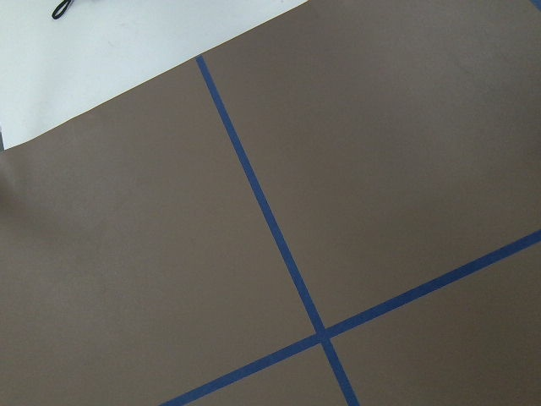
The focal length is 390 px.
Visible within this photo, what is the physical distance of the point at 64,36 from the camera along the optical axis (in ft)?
2.46

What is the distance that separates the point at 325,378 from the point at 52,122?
61.5cm

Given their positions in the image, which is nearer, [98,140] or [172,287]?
[172,287]

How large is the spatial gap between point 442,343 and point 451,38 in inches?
13.93

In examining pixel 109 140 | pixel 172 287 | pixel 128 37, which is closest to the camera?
pixel 172 287

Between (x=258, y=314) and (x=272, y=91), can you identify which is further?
(x=272, y=91)

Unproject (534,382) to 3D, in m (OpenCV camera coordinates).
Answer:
(0.235, 0.158, 0.348)

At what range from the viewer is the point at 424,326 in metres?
0.38

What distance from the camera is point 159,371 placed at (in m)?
0.42

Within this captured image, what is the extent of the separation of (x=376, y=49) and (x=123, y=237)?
1.272ft

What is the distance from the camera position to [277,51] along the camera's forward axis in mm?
518

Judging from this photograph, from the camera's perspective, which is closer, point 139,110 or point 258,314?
point 258,314

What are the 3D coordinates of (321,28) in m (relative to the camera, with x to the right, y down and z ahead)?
(0.067, -0.233, 0.517)

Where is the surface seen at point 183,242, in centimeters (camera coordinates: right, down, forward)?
(-10.2, 4.3, 45.8)

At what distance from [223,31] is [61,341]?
534 millimetres

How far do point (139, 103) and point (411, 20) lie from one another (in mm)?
371

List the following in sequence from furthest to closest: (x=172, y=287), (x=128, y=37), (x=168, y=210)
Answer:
(x=128, y=37) → (x=168, y=210) → (x=172, y=287)

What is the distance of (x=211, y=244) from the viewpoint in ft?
1.48

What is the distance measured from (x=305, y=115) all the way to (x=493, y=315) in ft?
0.96

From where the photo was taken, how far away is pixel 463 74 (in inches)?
18.01

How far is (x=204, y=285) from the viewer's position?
43.6 centimetres

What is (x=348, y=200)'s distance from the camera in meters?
0.43

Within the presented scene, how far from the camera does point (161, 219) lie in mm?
473
